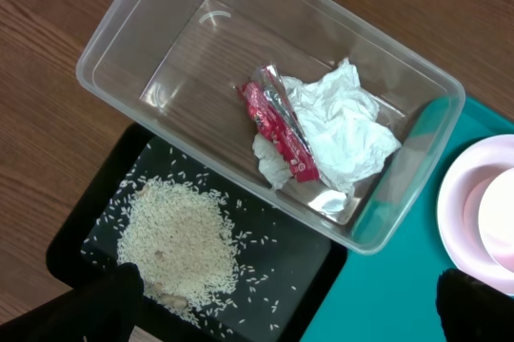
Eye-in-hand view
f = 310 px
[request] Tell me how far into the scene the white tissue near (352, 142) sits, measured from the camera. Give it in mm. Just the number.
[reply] 348
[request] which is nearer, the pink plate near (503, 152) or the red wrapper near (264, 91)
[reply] red wrapper
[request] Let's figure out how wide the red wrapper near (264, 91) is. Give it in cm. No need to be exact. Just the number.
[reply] 4
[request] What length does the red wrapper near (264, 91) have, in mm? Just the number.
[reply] 124
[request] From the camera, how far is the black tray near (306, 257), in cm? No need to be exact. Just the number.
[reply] 36
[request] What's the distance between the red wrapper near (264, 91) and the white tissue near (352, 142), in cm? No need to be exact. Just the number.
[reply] 11
